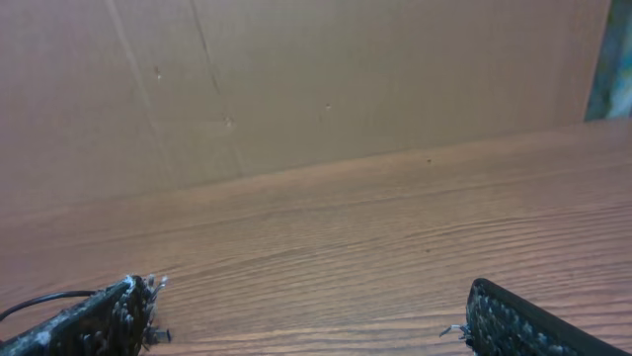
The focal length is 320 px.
Q1. What distance is the spot at pixel x=118, y=271 from the camera at?
[1] 9 in
[2] 17 in
A1. 2

Q2. How far is the spot at pixel x=205, y=75 from me, looking through this camera?
[1] 36 in
[2] 23 in
[3] 14 in
[4] 59 in
A2. 2

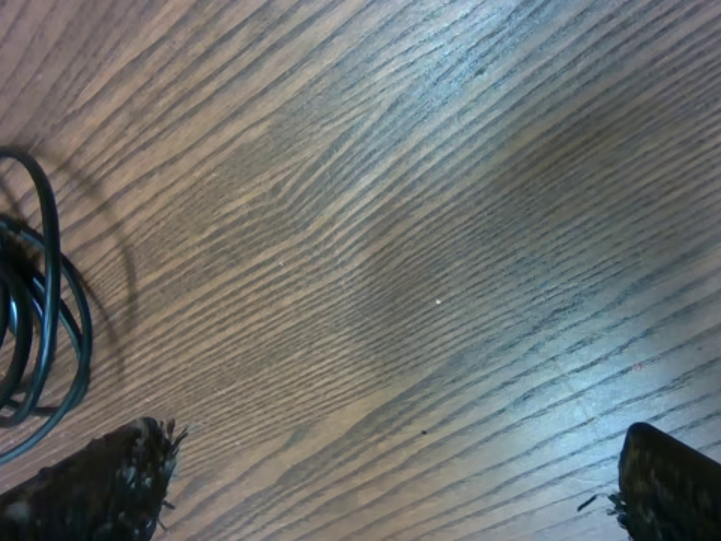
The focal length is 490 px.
Q3. What distance is the spot at pixel x=717, y=110 from the camera at?
[1] 9 in
[2] 3 in
[3] 14 in
[4] 5 in
A3. 4

Q4. How far is the spot at pixel x=9, y=205 from me, looking through this camera?
[1] 9 in
[2] 20 in
A4. 1

